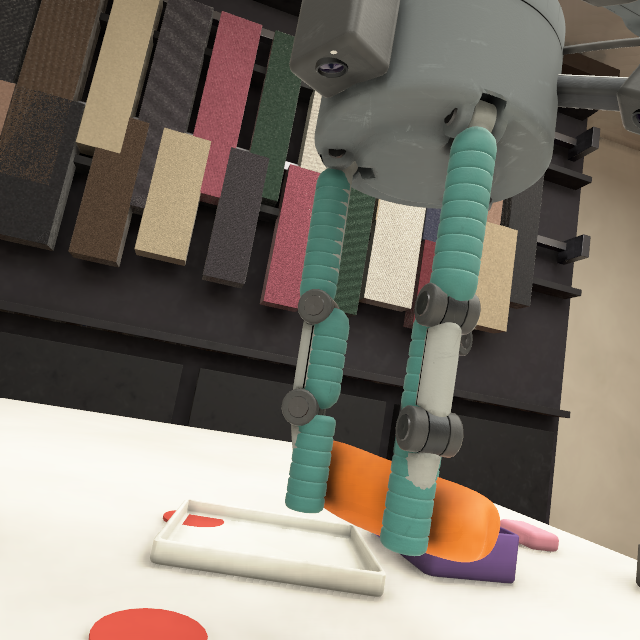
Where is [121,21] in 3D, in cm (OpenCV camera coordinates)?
(-71.4, -107.3, 182.1)

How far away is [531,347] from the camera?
2.301 metres

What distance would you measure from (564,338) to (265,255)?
4.714 ft

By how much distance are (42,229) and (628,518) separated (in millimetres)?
3222

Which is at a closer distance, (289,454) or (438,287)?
(438,287)

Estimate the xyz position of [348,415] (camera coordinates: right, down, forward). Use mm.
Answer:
(111, 372, 1971)

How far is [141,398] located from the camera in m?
1.776

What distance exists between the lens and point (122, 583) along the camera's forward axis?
22.1cm

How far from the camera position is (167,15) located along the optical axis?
1869mm

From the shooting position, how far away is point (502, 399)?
2.117 meters

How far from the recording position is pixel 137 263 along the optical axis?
1879 millimetres

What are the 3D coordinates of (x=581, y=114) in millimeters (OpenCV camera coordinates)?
(1279, -1005, 2476)

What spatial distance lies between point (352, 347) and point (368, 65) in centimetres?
191.0

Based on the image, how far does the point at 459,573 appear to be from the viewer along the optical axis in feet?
1.024

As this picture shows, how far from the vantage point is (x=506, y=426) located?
2153mm

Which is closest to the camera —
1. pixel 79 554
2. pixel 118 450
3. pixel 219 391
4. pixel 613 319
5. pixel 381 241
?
pixel 79 554

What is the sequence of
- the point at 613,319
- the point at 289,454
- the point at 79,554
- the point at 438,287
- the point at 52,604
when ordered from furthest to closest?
1. the point at 613,319
2. the point at 289,454
3. the point at 79,554
4. the point at 52,604
5. the point at 438,287

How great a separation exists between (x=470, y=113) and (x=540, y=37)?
43mm

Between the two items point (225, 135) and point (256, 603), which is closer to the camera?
point (256, 603)

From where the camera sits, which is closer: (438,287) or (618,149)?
(438,287)

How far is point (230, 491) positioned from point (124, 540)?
18.4cm

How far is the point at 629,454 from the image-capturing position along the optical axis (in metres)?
2.892

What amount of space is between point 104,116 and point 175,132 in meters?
0.241
